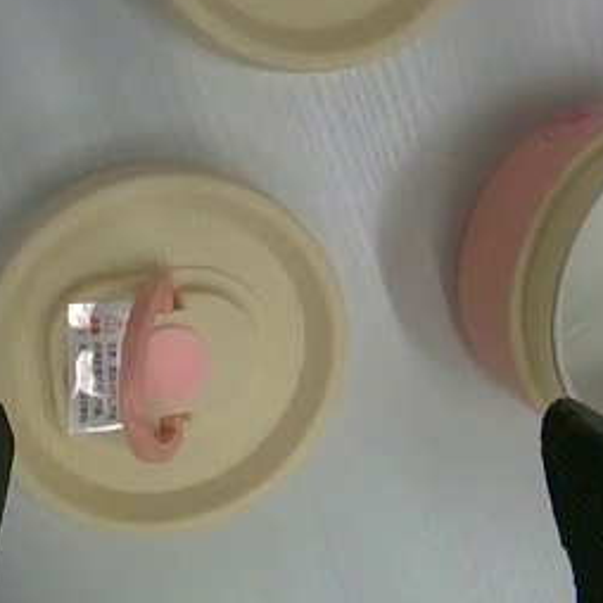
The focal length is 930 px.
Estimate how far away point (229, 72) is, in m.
0.277
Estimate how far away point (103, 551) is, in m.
0.307
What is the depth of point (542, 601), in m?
0.382
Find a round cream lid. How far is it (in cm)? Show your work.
Pixel: (252, 281)
Opposite edges: (78, 515), (241, 188)
Apparent span = √((241 - 78)² + (515 - 188)²) = 365 px
Physical span ≈ 11.1 cm
Distance = focal length · physical span / apparent span = 930 · 11.1 / 365 = 28.3 cm
